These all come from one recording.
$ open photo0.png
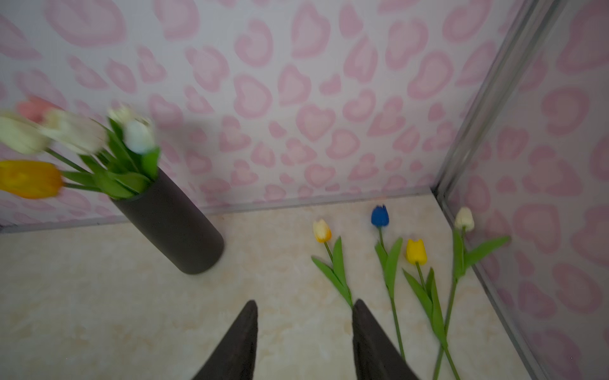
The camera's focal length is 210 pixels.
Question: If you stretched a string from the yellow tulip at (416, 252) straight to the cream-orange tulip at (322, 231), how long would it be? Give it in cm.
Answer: approx 17.5 cm

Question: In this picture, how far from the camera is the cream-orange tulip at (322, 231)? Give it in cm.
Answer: The cream-orange tulip at (322, 231) sits about 43.0 cm away.

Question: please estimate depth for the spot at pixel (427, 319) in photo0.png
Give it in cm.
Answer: Depth: 34.6 cm.

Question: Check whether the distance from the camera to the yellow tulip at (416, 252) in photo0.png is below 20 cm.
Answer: nope

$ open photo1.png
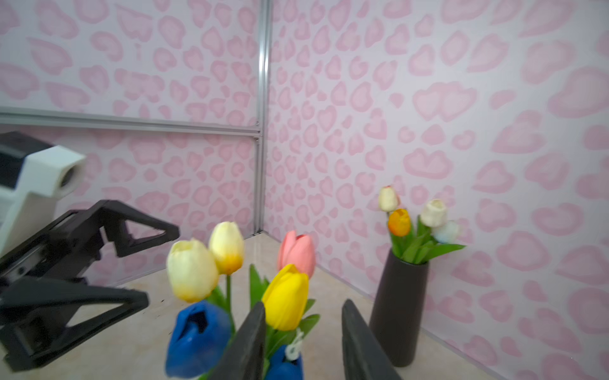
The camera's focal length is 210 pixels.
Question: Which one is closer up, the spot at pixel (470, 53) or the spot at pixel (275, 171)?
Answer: The spot at pixel (470, 53) is nearer the lens.

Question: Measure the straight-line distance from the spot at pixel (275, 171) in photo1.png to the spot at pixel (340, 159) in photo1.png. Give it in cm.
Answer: Straight line: 30.5 cm.

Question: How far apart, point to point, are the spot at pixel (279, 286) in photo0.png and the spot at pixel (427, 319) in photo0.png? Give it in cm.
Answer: Looks like 25.3 cm.

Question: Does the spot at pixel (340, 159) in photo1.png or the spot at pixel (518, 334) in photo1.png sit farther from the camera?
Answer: The spot at pixel (340, 159) in photo1.png, by depth.

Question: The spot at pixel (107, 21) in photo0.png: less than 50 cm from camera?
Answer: yep

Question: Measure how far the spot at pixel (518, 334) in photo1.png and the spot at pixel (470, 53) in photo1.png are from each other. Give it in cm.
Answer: Estimated: 53.0 cm.

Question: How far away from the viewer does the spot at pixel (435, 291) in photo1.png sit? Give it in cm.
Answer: I'd say 51.4 cm.

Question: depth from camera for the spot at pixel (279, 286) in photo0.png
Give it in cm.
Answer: Roughly 40.2 cm from the viewpoint.

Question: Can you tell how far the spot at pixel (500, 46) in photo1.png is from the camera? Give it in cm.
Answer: Approximately 39.7 cm.

